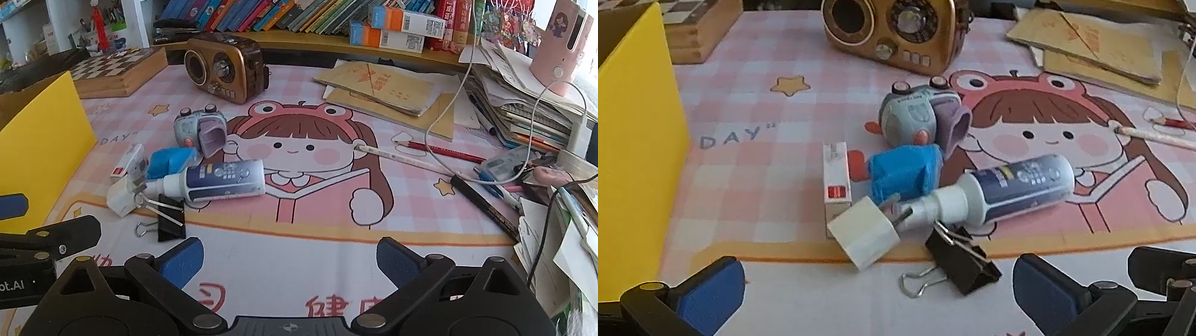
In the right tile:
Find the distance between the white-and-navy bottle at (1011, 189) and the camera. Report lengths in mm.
I'd estimate 255 mm.
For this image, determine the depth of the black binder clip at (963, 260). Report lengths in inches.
Its depth is about 9.2 in.
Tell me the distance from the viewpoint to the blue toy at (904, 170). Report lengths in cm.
About 27.1 cm from the camera.
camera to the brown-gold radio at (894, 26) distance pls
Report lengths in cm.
39.2 cm or so.
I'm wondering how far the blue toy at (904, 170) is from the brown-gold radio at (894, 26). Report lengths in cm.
Straight line: 17.3 cm.
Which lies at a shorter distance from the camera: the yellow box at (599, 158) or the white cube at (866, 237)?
The yellow box is closer.
